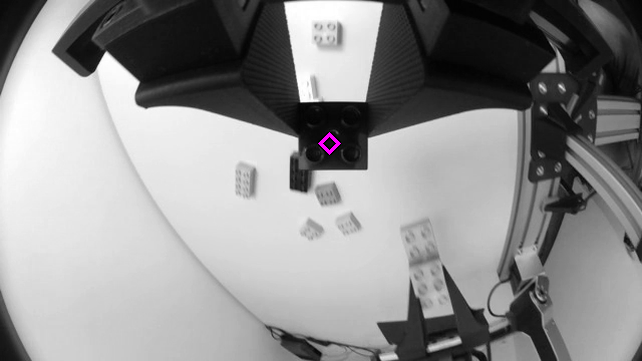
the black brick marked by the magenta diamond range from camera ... 10.0 centimeters
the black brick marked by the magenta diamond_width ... 3.1 centimeters
